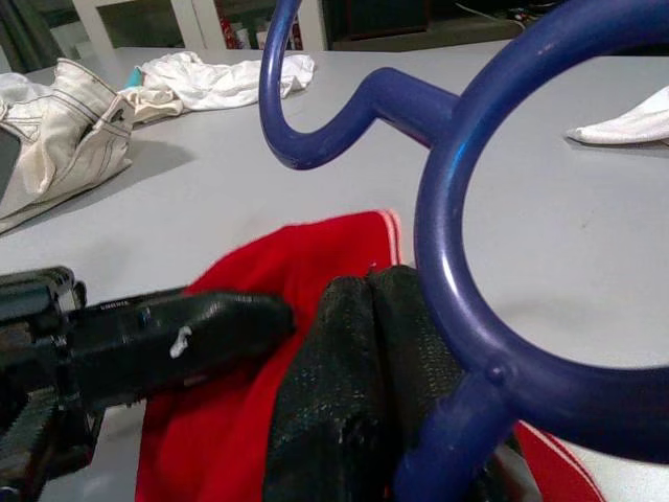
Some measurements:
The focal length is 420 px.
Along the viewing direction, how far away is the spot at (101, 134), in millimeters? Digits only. 394
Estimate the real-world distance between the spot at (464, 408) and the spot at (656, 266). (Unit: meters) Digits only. 0.239
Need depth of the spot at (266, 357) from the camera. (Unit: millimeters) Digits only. 150
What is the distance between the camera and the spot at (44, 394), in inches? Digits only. 5.1
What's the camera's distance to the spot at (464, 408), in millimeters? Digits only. 54
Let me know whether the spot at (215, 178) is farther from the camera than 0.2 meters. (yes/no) Yes.
